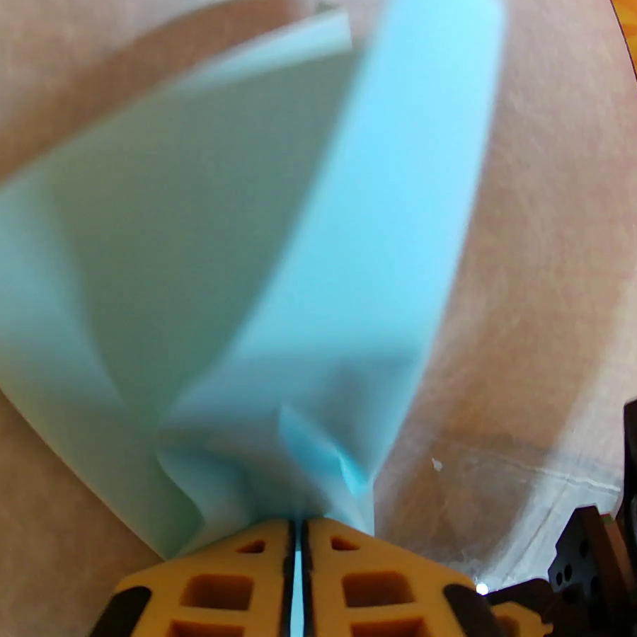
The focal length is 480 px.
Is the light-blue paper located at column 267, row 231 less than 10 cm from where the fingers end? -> yes
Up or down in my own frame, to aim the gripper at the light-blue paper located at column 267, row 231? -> up
